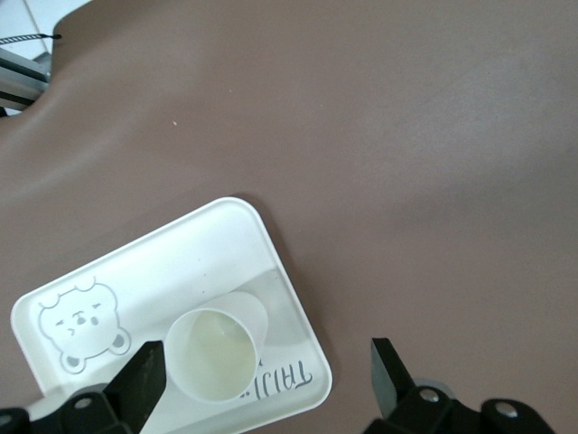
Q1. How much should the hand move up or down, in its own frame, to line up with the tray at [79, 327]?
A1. Down: 0.086 m.

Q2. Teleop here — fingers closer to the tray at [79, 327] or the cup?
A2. The cup.

